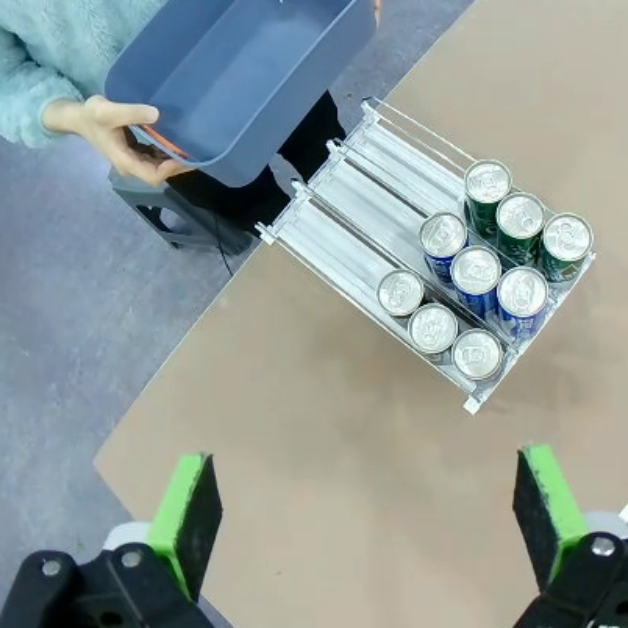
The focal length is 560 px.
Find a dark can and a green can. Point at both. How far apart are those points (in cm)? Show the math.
Dark can: pixel (444, 230), depth ≈ 55.7 cm
Green can: pixel (519, 211), depth ≈ 56.7 cm
Gap in the image plane ≈ 8.4 cm
Depth gap = 56.7 - 55.7 = 1.0 cm
Total distance = √(gap in the image plane² + depth gap²) = √(8.4² + 1.0²) = 8.5 cm
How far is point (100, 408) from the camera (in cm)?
176.2
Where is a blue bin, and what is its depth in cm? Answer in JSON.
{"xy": [263, 27], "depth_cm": 62.0}
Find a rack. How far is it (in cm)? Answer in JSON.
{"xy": [350, 225], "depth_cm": 75.9}
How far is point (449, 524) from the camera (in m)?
0.635
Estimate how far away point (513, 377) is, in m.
0.664
